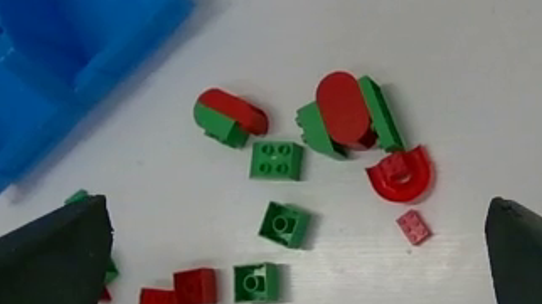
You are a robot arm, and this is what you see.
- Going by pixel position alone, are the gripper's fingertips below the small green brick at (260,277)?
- No.
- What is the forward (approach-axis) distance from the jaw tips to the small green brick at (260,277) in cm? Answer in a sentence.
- I'd say 17.7 centimetres.
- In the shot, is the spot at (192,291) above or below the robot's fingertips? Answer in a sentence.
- The spot at (192,291) appears below the robot's fingertips in the shot.
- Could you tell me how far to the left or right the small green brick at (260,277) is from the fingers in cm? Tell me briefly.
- Roughly 4.6 centimetres left.
